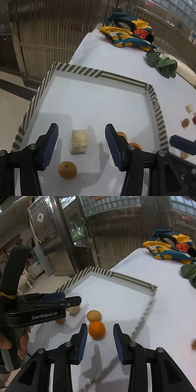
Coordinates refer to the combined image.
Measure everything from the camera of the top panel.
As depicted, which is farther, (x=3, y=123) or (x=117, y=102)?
(x=3, y=123)

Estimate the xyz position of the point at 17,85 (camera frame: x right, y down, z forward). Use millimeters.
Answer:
(-1006, -176, 1094)

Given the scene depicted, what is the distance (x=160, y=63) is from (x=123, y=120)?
319mm

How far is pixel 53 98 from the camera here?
186 mm

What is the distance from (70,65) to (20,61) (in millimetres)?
1012

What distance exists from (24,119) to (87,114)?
0.104 metres

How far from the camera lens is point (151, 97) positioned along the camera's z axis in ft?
0.743

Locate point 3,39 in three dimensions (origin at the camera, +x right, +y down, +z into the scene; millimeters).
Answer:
(-1035, -696, 730)

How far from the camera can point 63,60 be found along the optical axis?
802mm

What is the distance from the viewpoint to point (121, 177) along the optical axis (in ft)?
0.426

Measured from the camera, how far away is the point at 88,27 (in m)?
0.571

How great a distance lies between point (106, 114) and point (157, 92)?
190mm

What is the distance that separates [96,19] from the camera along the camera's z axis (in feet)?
1.718

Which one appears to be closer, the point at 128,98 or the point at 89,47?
the point at 128,98

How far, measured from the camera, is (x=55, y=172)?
112mm

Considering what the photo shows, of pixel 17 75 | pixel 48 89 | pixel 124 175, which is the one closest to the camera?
pixel 124 175

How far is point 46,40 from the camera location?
671mm
